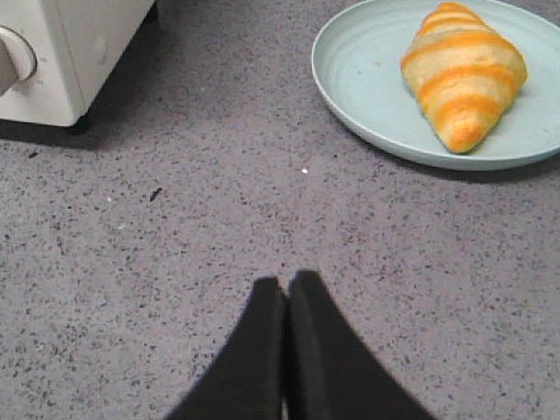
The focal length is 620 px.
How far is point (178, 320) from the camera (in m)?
0.32
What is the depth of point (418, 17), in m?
0.51
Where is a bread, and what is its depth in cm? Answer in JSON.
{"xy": [465, 73], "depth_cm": 41.0}
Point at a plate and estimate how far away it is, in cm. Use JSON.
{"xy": [359, 45], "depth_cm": 49.7}
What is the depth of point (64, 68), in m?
0.36
